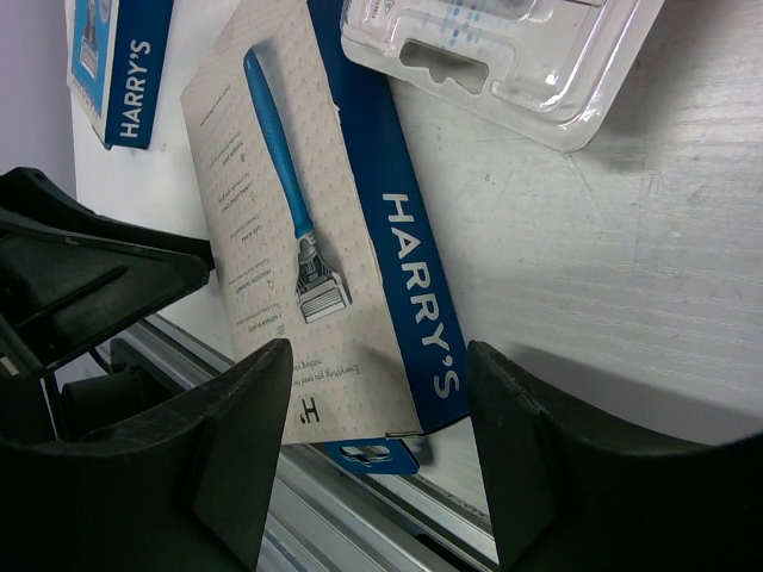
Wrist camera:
Measured only along the gripper's pointing direction, how far away from the fingertips is the box near (121,35)?
approx. 25.3 centimeters
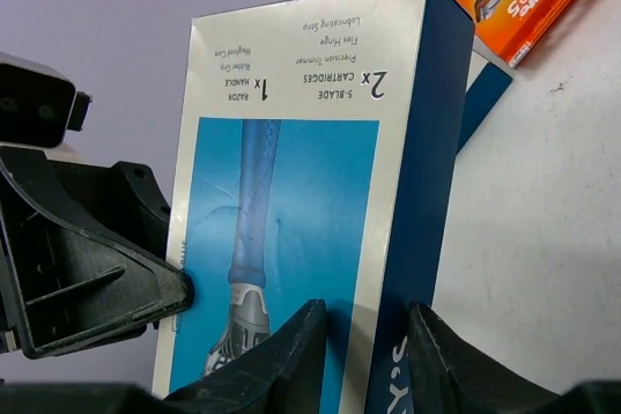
Measured only along the gripper's pointing direction, how far away from the fingertips is the box near (322,109)?
approx. 4.7 centimeters
